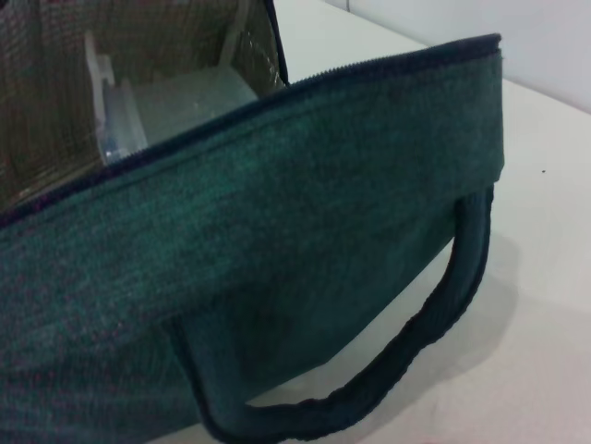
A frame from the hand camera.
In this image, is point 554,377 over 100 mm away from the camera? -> Yes
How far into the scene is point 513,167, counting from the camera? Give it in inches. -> Roughly 14.8 in
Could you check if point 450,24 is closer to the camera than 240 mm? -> No
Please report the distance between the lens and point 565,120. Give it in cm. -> Roughly 41.6 cm
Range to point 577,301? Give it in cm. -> Roughly 28.4 cm
